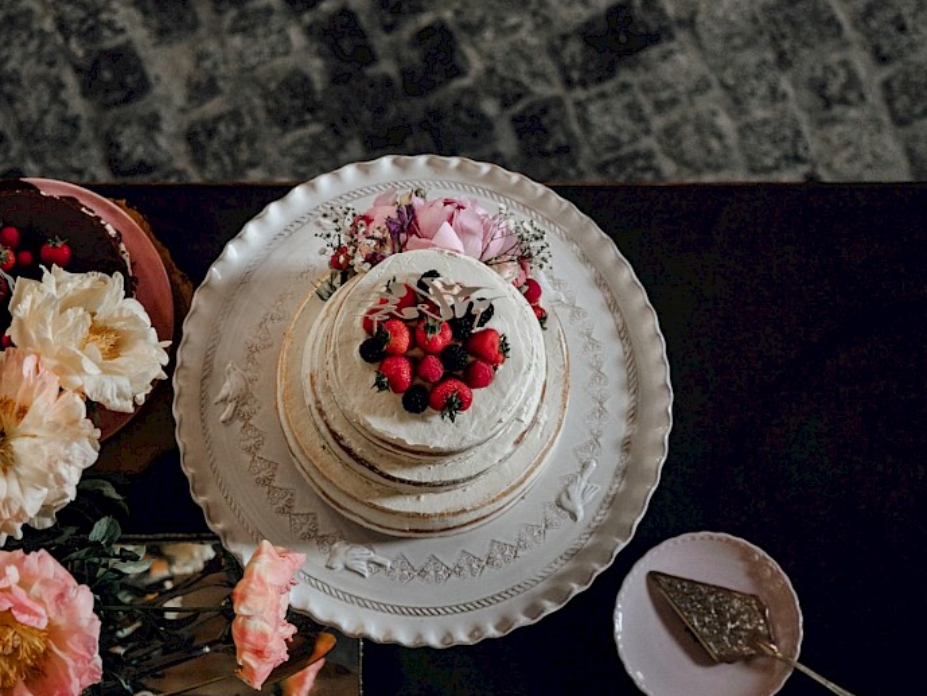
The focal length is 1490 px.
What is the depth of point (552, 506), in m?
1.163
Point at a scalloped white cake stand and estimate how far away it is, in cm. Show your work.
Position in the image: (476, 556)
Edge pixels: (178, 362), (658, 479)
Apparent size = √((658 − 178)² + (479 − 362)²) = 494 px
True size ≈ 38.8 cm
Distance = focal length × true size / apparent size = 1490 × 38.8 / 494 = 117.0 cm
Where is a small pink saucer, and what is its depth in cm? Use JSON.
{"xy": [678, 648], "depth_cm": 126.5}
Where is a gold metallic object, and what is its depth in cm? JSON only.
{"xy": [750, 636], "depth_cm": 125.6}
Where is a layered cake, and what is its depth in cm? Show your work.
Position in the image: (423, 395)
Edge pixels: (288, 438), (565, 346)
Apparent size = √((565 − 288)² + (438 − 346)²) = 292 px
True size ≈ 20.9 cm
Distance = focal length × true size / apparent size = 1490 × 20.9 / 292 = 106.6 cm
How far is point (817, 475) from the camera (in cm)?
128.7
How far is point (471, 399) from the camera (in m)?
1.050
